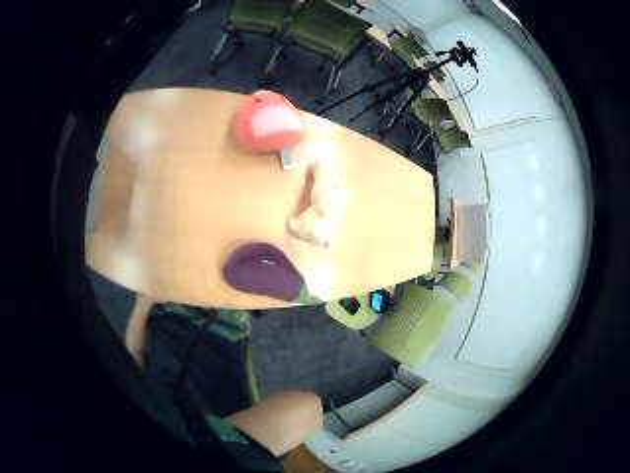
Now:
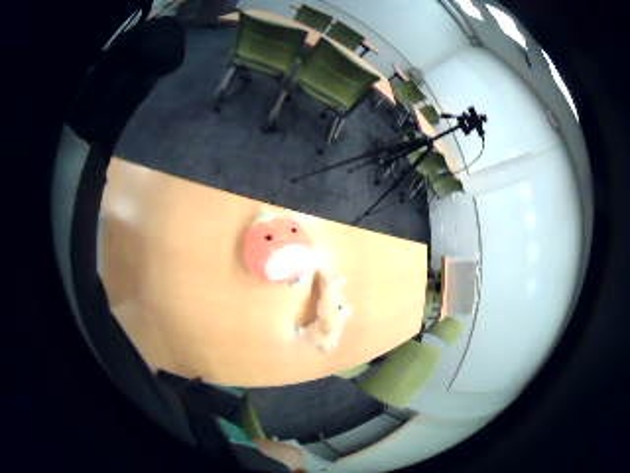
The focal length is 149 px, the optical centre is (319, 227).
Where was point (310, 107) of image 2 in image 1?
[306, 61]
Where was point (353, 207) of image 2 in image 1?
hidden
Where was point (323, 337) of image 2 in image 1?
[318, 221]
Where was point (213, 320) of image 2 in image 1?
[200, 204]
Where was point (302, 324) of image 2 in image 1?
[295, 214]
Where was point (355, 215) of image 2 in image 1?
hidden
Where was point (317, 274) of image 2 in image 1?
[311, 168]
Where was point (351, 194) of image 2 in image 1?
hidden
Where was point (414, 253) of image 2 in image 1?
[418, 176]
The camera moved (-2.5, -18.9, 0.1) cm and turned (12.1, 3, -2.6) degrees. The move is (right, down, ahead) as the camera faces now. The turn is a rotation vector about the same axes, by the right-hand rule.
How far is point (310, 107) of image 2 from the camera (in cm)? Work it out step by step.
In image 1: (306, 61)
Lens distortion: too large to triangulate
Depth by eye ≈ 133.9 cm
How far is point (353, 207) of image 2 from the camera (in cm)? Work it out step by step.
In image 1: hidden, so can't triangulate
Depth by eye ≈ 140.0 cm
